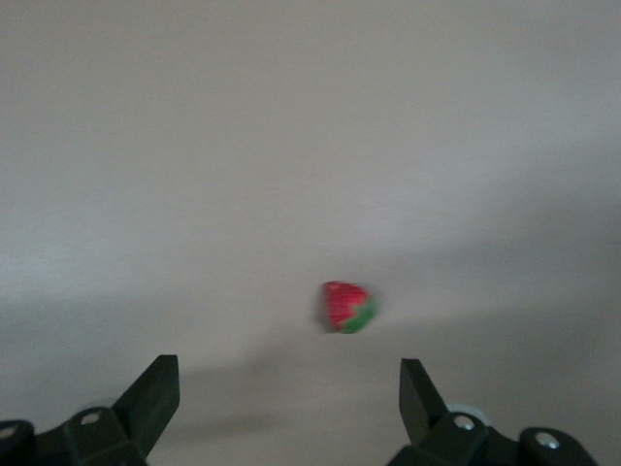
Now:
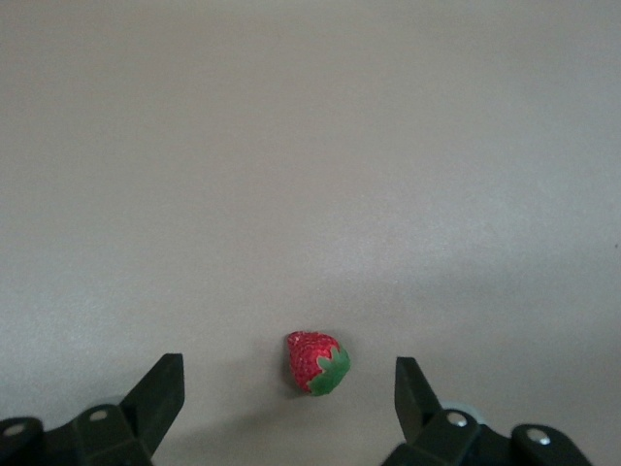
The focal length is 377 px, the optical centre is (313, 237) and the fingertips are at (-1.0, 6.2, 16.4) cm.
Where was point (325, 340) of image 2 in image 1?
[356, 290]
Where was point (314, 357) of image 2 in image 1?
[346, 303]
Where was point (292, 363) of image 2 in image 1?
[327, 305]
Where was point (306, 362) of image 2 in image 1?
[338, 306]
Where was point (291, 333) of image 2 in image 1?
[327, 282]
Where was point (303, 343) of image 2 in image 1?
[337, 291]
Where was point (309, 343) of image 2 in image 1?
[342, 292]
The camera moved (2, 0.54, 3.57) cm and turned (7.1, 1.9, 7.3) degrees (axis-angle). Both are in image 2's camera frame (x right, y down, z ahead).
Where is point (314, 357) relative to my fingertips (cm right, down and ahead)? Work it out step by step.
In image 1: (346, 303)
Lens distortion: small
Without the rotation = (346, 303) rotated by (-7.1, -1.9, -7.3) degrees = (346, 348)
Parallax in x = 346 - 314 = 32 px
Pixels from centre = 346 - 313 = 33 px
Depth = (focal length * move right - pixels from centre * move ahead) / parallax = (377 * 2 - 33 * 3.57) / 32 = (754 - 117.81) / 32 = 636.19 / 32 = 19.9 cm
Right of the camera = (x - centre x) * depth / focal length = (314 - 313) * 19.9 / 377 = 0.1 cm
Down from the camera = (y - centre y) * depth / focal length = (357 - 237) * 19.9 / 377 = 6.3 cm
Offset = (right, down, depth) - fingertips = (0.1, 6.3, 19.9) - (-1.0, 6.2, 16.4) = (1.1, 0.1, 3.5) cm
If I closed now, would that point be between the fingertips? no
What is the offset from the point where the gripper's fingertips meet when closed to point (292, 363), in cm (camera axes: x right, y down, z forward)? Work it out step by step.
In image 1: (327, 305)
Lens distortion: small
Without the rotation = (327, 305) rotated by (-7.1, -1.9, -7.3) degrees = (327, 353)
Parallax in x = 327 - 292 = 35 px
Pixels from centre = 327 - 313 = 14 px
Depth = (focal length * move right - pixels from centre * move ahead) / parallax = (377 * 2 - 14 * 3.57) / 35 = (754 - 49.98) / 35 = 704.02 / 35 = 20.1 cm
Right of the camera = (x - centre x) * depth / focal length = (292 - 313) * 20.1 / 377 = -1.1 cm
Down from the camera = (y - centre y) * depth / focal length = (363 - 237) * 20.1 / 377 = 6.7 cm
Offset = (right, down, depth) - fingertips = (-1.1, 6.7, 20.1) - (-1.0, 6.2, 16.4) = (-0.1, 0.5, 3.7) cm
If I closed now, would that point be between the fingertips? no
